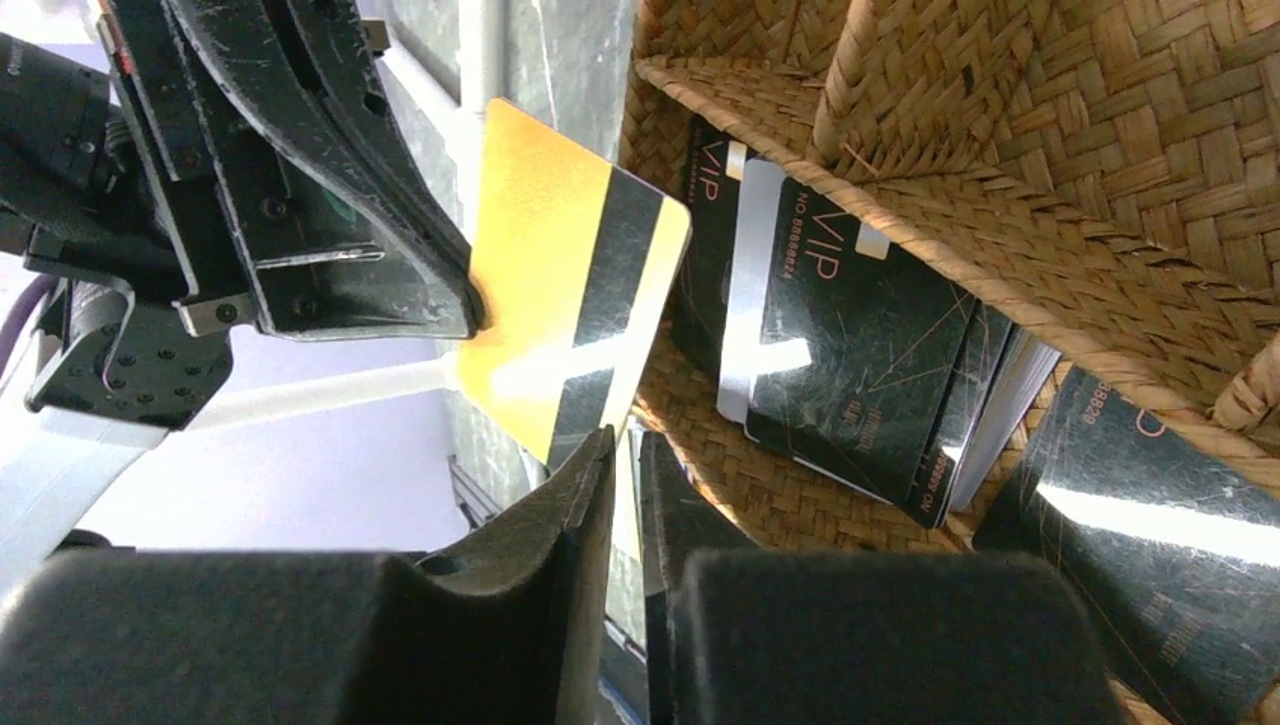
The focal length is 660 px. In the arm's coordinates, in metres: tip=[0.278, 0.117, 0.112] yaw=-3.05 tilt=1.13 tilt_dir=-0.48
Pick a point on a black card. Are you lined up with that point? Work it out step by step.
Black card: at (859, 302)
Spot straight below the gripper: (866, 380)
Error right in the picture ≈ -0.004 m
Error up in the picture ≈ 0.021 m
Picture right, in the arm's axes = (cos(yaw), sin(yaw)) = (cos(-3.05), sin(-3.05)) = (-0.996, -0.091)
Picture up, in the arm's axes = (-sin(yaw), cos(yaw)) = (0.091, -0.996)
Move = error right × picture right + error up × picture up = -0.004 × (-0.996, -0.091) + 0.021 × (0.091, -0.996) = (0.006, -0.021) m
New position = tip + move = (0.278, 0.117) + (0.006, -0.021) = (0.284, 0.096) m
Length of the move = √(0.006² + (-0.021)²) = 0.022 m
Lined up (within 0.02 m)? 0.022 ≥ 0.02, so no
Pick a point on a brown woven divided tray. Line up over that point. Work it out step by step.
Brown woven divided tray: at (1042, 135)
Spot straight below the gripper: (866, 380)
Error right in the picture ≈ 0.022 m
Error up in the picture ≈ 0.065 m
Picture right, in the arm's axes = (cos(yaw), sin(yaw)) = (cos(-3.05), sin(-3.05)) = (-0.996, -0.091)
Picture up, in the arm's axes = (-sin(yaw), cos(yaw)) = (0.091, -0.996)
Move = error right × picture right + error up × picture up = 0.022 × (-0.996, -0.091) + 0.065 × (0.091, -0.996) = (-0.016, -0.067) m
New position = tip + move = (0.278, 0.117) + (-0.016, -0.067) = (0.262, 0.050) m
Length of the move = √((-0.016)² + (-0.067)²) = 0.069 m
Lined up to begin with (within 0.02 m)? 0.069 ≥ 0.02, so no
